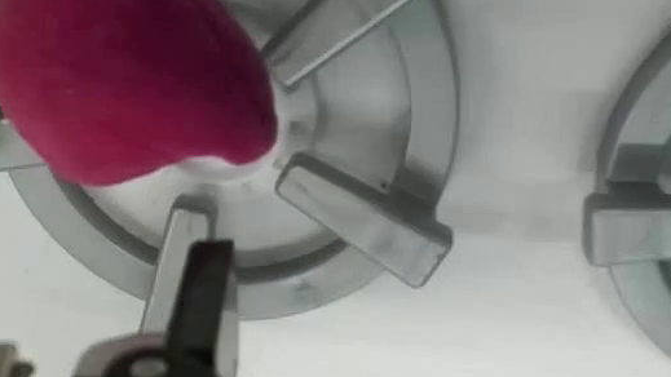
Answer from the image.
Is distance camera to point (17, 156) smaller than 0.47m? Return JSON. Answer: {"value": true}
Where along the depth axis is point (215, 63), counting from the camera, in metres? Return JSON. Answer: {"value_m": 0.204}
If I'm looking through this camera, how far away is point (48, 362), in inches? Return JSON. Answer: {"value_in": 12.2}
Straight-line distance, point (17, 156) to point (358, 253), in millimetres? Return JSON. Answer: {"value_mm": 97}
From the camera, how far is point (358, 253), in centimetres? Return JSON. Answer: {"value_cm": 26.9}
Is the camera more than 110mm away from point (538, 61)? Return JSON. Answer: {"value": true}
